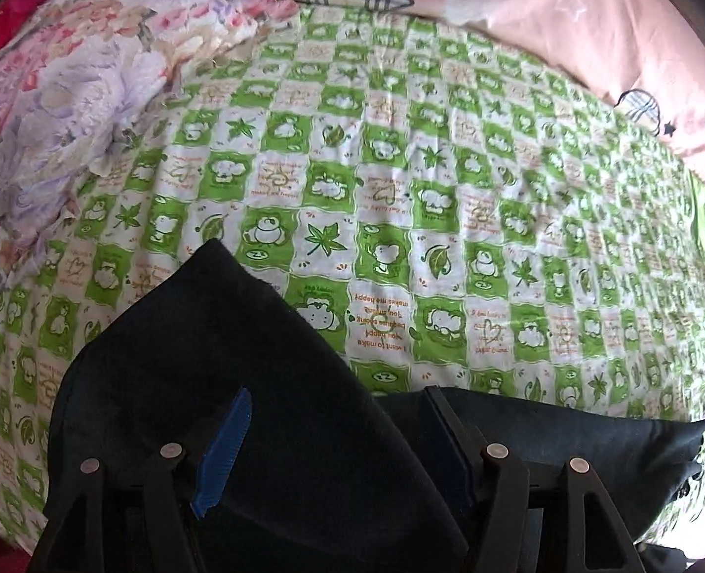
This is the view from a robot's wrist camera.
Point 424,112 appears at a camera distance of 9.8 inches.
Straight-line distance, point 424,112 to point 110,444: 14.0 inches.
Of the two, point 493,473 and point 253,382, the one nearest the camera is point 493,473.
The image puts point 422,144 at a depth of 9.3 inches.
